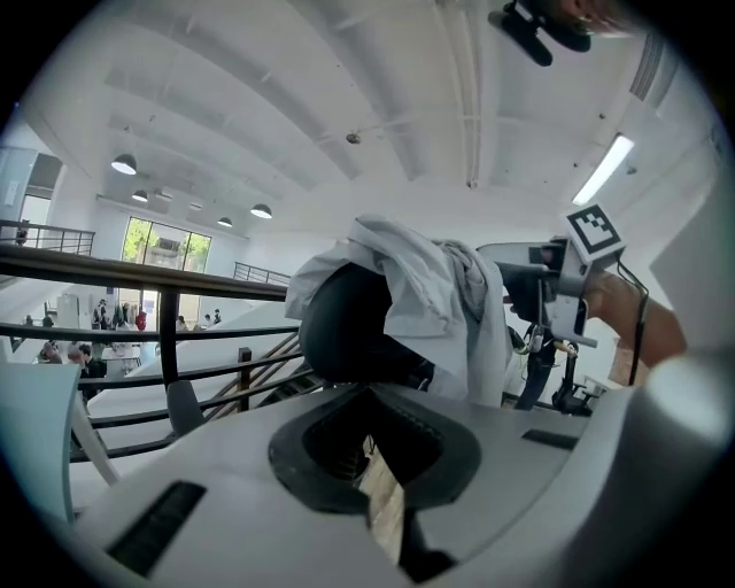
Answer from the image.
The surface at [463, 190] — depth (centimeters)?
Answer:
258.2 cm.
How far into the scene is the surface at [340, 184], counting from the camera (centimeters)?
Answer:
394.3 cm.
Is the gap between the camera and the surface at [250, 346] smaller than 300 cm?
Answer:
Yep.
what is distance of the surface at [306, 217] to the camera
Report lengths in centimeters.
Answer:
457.8 cm.
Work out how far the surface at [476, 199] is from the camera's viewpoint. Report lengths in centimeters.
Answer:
248.5 cm.
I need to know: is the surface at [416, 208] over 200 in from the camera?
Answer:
Nope.
